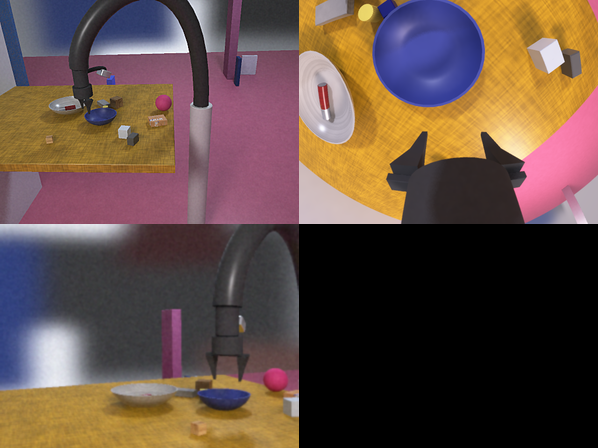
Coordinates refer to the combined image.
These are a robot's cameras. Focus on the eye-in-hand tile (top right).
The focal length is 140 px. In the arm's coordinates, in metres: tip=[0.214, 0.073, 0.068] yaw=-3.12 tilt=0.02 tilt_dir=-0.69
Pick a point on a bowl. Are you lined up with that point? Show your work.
Bowl: at (428, 52)
Going straight down, the gripper lands at: (452, 99)
Gap right in the image ≈ -0.032 m
Gap up in the image ≈ 0.065 m
Image right, in the arm's axes = (cos(yaw), sin(yaw)) = (cos(-3.12), sin(-3.12)) = (-1.000, -0.022)
Image up, in the arm's axes = (-sin(yaw), cos(yaw)) = (0.022, -1.000)
Move = gap right × image right + gap up × image up = -0.032 × (-1.000, -0.022) + 0.065 × (0.022, -1.000) = (0.033, -0.064) m
Target = tip + move = (0.214, 0.073) + (0.033, -0.064) = (0.247, 0.009) m
Length of the move = √(0.033² + (-0.064)²) = 0.072 m
Lined up (within 0.02 m)? 0.072 ≥ 0.02, so no
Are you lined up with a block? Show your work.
Block: at (571, 63)
Going straight down, the gripper lands at: (452, 99)
Gap right in the image ≈ 0.164 m
Gap up in the image ≈ 0.077 m
Image right, in the arm's axes = (cos(yaw), sin(yaw)) = (cos(-3.12), sin(-3.12)) = (-1.000, -0.022)
Image up, in the arm's axes = (-sin(yaw), cos(yaw)) = (0.022, -1.000)
Move = gap right × image right + gap up × image up = 0.164 × (-1.000, -0.022) + 0.077 × (0.022, -1.000) = (-0.162, -0.081) m
Target = tip + move = (0.214, 0.073) + (-0.162, -0.081) = (0.052, -0.008) m
Length of the move = √((-0.162)² + (-0.081)²) = 0.181 m
Lined up (within 0.02 m)? 0.181 ≥ 0.02, so no
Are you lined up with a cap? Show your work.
Cap: at (369, 13)
Going straight down, the gripper lands at: (452, 99)
Gap right in the image ≈ -0.096 m
Gap up in the image ≈ 0.118 m
Image right, in the arm's axes = (cos(yaw), sin(yaw)) = (cos(-3.12), sin(-3.12)) = (-1.000, -0.022)
Image up, in the arm's axes = (-sin(yaw), cos(yaw)) = (0.022, -1.000)
Move = gap right × image right + gap up × image up = -0.096 × (-1.000, -0.022) + 0.118 × (0.022, -1.000) = (0.099, -0.116) m
Target = tip + move = (0.214, 0.073) + (0.099, -0.116) = (0.313, -0.043) m
Length of the move = √(0.099² + (-0.116)²) = 0.153 m
Lined up (within 0.02 m)? 0.153 ≥ 0.02, so no
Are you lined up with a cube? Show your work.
Cube: at (546, 54)
Going straight down, the gripper lands at: (452, 99)
Gap right in the image ≈ 0.109 m
Gap up in the image ≈ 0.079 m
Image right, in the arm's axes = (cos(yaw), sin(yaw)) = (cos(-3.12), sin(-3.12)) = (-1.000, -0.022)
Image up, in the arm's axes = (-sin(yaw), cos(yaw)) = (0.022, -1.000)
Move = gap right × image right + gap up × image up = 0.109 × (-1.000, -0.022) + 0.079 × (0.022, -1.000) = (-0.107, -0.081) m
Target = tip + move = (0.214, 0.073) + (-0.107, -0.081) = (0.107, -0.008) m
Length of the move = √((-0.107)² + (-0.081)²) = 0.134 m
Lined up (within 0.02 m)? 0.134 ≥ 0.02, so no
